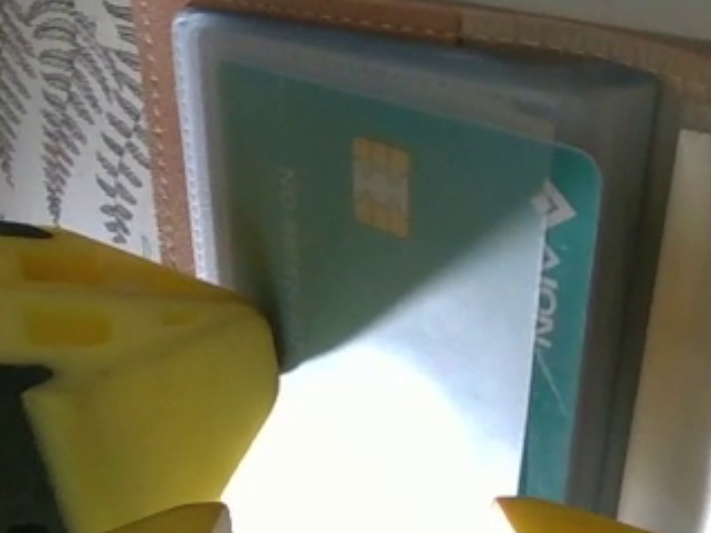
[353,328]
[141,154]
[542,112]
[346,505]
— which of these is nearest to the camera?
[542,112]

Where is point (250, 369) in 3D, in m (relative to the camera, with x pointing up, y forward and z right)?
(-0.014, 0.118, -0.014)

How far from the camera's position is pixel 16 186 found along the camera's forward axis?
0.192 metres

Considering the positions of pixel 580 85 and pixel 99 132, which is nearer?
pixel 580 85

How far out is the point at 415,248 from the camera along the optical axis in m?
0.099

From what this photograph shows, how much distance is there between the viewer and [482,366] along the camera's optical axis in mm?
99

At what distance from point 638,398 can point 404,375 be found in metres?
0.028

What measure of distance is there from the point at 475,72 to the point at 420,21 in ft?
0.055

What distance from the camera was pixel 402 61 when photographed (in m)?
0.093

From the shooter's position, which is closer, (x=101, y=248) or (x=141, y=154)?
(x=101, y=248)

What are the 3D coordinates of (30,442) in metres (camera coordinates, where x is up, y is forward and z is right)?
(-0.018, 0.090, -0.033)

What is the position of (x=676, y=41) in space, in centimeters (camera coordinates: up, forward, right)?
(2.3, 8.7, 3.3)

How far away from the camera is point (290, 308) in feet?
0.396

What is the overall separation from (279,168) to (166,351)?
0.027 metres

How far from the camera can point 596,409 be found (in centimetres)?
9.7

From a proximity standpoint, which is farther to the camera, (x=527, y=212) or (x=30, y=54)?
(x=30, y=54)

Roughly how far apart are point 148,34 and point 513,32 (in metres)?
0.067

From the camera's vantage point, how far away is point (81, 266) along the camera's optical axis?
12.2 centimetres

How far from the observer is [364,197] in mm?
102

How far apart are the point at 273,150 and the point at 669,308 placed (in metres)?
0.051

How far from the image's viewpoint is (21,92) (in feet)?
0.574

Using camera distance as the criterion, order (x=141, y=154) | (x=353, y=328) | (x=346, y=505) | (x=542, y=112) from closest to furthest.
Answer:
(x=542, y=112)
(x=353, y=328)
(x=346, y=505)
(x=141, y=154)
